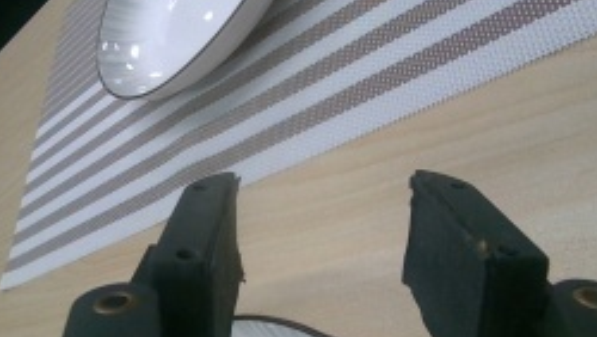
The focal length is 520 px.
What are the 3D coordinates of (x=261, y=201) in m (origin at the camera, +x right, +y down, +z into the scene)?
(-0.017, 0.016, 0.241)

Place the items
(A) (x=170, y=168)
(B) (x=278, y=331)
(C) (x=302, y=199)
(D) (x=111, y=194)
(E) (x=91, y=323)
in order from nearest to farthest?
(E) (x=91, y=323)
(B) (x=278, y=331)
(C) (x=302, y=199)
(A) (x=170, y=168)
(D) (x=111, y=194)

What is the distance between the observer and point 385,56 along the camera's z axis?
0.723 ft

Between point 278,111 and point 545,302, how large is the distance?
195 mm

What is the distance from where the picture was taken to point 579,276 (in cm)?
14.6

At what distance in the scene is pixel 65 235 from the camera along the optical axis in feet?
1.185

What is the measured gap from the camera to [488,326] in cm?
6.8

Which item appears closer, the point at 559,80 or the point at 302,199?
the point at 559,80

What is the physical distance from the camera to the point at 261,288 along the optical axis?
22.3 cm

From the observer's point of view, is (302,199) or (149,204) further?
(149,204)

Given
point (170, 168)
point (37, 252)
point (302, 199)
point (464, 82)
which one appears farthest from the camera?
point (37, 252)

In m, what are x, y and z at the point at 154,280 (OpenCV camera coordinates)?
(-0.021, 0.017, 0.076)

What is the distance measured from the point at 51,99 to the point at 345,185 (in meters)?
0.366

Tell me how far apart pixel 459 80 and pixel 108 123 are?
0.881 feet

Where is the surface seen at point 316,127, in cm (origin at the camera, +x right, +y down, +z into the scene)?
(0.8, -1.8, 23.3)

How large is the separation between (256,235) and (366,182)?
6.0 cm

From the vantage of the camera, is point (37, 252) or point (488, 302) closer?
point (488, 302)

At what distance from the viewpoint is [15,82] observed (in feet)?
1.851

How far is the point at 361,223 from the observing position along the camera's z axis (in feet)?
0.657

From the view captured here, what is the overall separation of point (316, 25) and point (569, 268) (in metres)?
0.161

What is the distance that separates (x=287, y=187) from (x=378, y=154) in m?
0.047

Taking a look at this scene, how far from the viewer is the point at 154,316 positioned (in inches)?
2.68

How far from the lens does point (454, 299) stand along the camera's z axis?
7.4cm
